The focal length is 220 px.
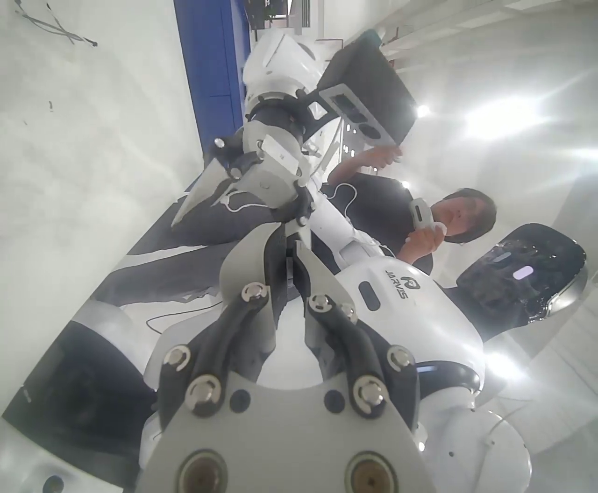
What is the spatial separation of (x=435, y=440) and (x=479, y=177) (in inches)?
246.60

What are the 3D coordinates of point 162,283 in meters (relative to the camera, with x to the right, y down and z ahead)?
(-0.497, 0.142, 0.857)

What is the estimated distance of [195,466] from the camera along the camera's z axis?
0.047 m

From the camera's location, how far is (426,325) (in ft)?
1.156

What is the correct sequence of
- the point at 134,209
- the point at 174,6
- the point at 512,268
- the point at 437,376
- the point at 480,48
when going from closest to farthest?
1. the point at 437,376
2. the point at 134,209
3. the point at 512,268
4. the point at 174,6
5. the point at 480,48

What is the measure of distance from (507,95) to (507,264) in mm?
5884

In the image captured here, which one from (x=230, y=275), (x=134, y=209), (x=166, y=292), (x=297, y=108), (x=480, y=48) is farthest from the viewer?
(x=480, y=48)

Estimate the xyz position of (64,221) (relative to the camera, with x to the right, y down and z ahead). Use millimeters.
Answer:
(-258, -29, 241)

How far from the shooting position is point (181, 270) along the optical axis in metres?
0.846

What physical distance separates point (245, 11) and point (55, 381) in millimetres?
1371

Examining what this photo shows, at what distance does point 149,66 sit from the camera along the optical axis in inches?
16.86

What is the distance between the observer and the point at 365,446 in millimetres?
49

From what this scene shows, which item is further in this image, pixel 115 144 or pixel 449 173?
pixel 449 173

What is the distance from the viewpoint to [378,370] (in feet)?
0.209

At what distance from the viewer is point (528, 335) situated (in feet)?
12.741

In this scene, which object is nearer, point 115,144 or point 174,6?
point 115,144

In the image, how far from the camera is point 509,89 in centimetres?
382.4

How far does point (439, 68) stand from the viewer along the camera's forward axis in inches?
205.41

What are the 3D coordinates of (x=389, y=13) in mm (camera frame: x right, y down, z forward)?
(2403, -5613, 4932)

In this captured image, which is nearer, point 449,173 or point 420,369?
point 420,369

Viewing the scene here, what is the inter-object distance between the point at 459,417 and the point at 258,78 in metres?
0.494

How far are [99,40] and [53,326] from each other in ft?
1.281

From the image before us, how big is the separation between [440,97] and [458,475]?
7446 mm
